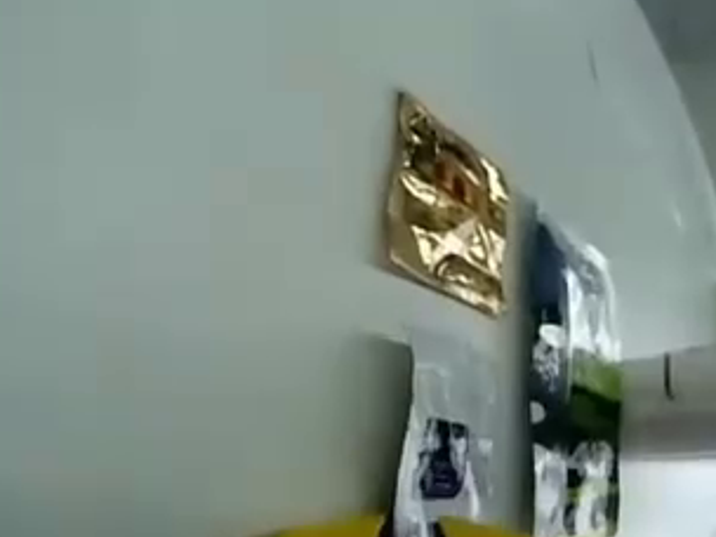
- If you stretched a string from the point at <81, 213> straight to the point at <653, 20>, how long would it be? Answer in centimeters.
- roughly 344.3 cm
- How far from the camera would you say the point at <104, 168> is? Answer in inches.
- Its depth is about 4.2 in.
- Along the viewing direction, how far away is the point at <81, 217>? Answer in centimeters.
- Close to 10.1 cm.
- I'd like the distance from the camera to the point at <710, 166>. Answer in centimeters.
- The camera is 214.6 cm from the point at <710, 166>.
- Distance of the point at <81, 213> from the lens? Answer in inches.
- 4.0 in or so.
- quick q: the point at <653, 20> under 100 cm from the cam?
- No
